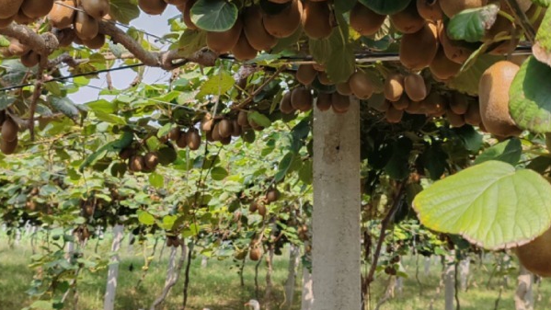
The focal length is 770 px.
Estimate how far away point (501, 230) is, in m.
0.626
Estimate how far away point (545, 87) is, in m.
0.701
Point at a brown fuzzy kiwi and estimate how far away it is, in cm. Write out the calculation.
Location: (498, 99)
Edges: (497, 63), (499, 137)
Size in pixels = sqrt((499 - 497)^2 + (137 - 63)^2) = 74 px
Physical size ≈ 7.6 cm
Depth = focal length * physical size / size in pixels = 770 * 7.6 / 74 = 79.1 cm
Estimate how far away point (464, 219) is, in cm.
64.3
